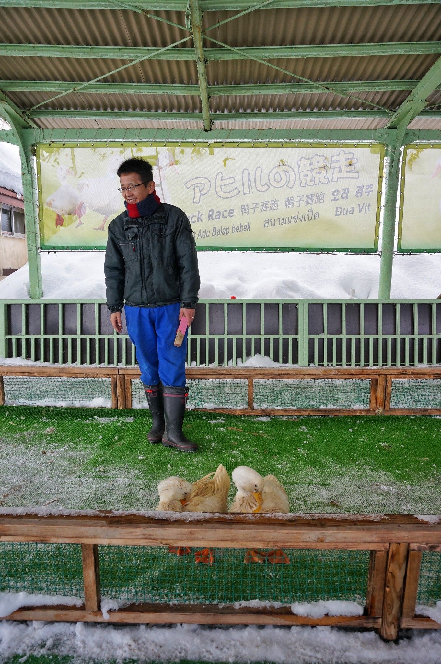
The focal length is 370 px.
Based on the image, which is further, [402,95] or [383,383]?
[402,95]

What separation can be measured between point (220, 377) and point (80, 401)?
142 cm

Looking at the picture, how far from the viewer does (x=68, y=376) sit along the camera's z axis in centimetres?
352

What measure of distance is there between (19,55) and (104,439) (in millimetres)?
4353

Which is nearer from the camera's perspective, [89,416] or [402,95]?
[89,416]

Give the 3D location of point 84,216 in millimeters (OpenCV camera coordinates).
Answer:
(-1942, -1653, 5246)

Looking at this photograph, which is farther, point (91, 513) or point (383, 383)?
point (383, 383)

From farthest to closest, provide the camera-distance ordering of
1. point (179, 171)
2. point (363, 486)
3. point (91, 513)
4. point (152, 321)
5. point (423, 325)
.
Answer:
point (179, 171), point (423, 325), point (152, 321), point (363, 486), point (91, 513)

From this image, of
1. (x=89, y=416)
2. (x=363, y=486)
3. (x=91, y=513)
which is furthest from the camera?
(x=89, y=416)

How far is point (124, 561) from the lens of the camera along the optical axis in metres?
1.61

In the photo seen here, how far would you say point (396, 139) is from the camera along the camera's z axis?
5.17m

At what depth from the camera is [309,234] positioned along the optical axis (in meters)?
5.17

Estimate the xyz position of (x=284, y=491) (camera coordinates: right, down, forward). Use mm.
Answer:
(345, 867, 1998)

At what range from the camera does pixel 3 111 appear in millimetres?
5020

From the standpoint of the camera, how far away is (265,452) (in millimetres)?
2754

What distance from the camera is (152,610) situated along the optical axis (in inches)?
49.3

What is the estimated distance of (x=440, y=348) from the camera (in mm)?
4309

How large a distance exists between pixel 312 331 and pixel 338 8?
3.30 meters

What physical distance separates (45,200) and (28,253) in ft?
2.73

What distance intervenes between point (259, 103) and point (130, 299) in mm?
3896

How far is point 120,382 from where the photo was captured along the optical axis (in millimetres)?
3508

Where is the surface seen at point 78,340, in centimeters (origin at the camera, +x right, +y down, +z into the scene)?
(-167, 10, 431)

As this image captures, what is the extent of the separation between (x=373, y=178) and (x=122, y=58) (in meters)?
3.52
